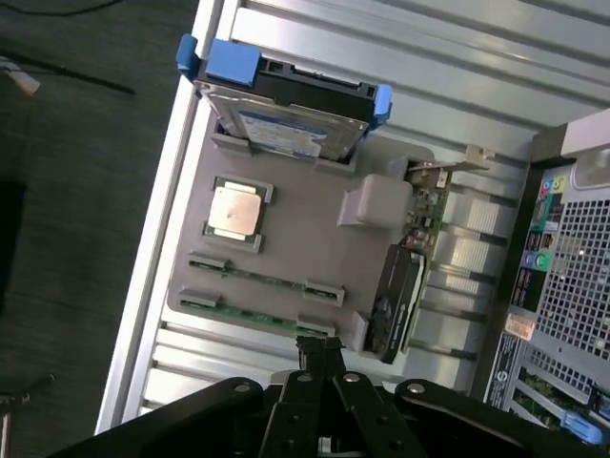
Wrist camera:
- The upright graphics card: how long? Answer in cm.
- about 8.9 centimeters
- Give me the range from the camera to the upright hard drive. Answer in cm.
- about 24.5 centimeters
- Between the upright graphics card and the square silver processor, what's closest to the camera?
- the upright graphics card
